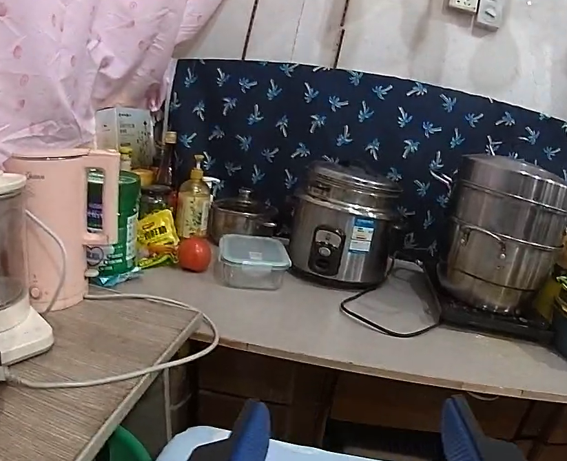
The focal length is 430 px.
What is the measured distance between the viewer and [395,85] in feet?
3.590

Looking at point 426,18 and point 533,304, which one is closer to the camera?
point 533,304

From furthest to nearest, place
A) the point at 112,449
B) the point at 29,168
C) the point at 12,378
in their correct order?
the point at 112,449 → the point at 29,168 → the point at 12,378

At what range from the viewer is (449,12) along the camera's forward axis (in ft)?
3.687

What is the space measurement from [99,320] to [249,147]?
0.754 metres

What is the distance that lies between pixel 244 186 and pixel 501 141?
0.766 metres

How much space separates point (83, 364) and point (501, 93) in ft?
4.202

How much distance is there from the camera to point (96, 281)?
2.473 feet

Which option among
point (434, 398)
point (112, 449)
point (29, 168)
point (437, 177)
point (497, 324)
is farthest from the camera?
point (437, 177)

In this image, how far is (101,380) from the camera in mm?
456

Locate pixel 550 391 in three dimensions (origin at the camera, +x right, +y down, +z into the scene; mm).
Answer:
(471, 277, 604)

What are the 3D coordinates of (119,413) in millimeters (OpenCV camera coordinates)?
(-191, 193, 417)

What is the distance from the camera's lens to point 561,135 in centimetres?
102.8

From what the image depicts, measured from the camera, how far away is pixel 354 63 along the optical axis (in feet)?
3.961

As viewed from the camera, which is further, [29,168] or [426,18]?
[426,18]

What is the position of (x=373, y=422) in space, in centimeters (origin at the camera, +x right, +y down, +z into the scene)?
(17.1, 37.8, 76.5)

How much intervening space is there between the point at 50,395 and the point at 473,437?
0.478 metres

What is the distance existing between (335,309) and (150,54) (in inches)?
31.67

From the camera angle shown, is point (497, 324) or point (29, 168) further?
point (497, 324)

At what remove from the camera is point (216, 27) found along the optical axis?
1249 mm

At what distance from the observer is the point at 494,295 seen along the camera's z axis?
813 millimetres

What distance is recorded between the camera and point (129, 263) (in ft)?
2.653

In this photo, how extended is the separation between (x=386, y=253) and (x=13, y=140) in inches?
33.23
